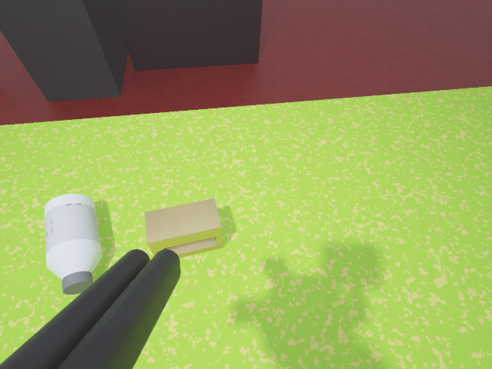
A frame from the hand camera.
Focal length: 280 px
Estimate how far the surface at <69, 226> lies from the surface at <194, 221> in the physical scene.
15 centimeters
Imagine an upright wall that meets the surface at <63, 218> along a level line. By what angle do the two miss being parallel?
86°
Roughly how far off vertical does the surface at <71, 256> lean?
54°
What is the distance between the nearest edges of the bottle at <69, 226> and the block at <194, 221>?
6 centimeters
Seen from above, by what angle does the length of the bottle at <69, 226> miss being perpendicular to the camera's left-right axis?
26°
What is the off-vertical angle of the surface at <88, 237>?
37°
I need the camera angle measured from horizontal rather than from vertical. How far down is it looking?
54°
